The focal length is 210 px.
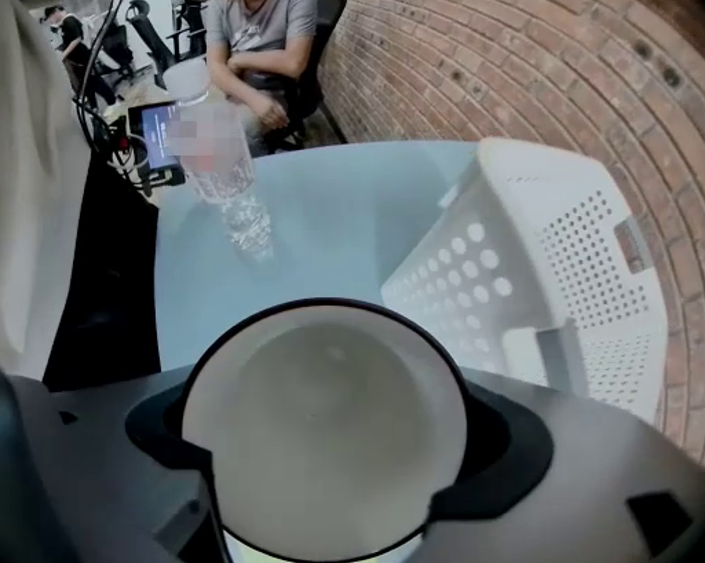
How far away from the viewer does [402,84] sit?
634 millimetres

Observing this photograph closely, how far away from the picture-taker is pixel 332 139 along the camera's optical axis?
135.7 cm

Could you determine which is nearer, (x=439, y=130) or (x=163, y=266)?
(x=163, y=266)

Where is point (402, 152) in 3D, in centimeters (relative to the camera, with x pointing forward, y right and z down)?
(37.6, 11.0, -26.4)

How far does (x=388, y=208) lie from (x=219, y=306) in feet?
1.008

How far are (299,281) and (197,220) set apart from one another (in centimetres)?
19.9

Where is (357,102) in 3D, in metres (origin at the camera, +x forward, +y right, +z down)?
(0.991, 0.055, -1.079)

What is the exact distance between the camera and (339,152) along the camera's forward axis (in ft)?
1.137

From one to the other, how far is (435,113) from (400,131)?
0.777ft

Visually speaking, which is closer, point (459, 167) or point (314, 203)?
point (314, 203)

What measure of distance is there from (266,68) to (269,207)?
30.74 inches

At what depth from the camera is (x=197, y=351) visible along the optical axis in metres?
0.237

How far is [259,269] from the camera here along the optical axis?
0.910 feet

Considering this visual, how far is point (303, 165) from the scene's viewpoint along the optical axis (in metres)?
0.325

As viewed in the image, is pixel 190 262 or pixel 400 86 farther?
pixel 400 86

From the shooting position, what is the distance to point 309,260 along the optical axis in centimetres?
29.4

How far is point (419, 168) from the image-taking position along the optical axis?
37.5cm
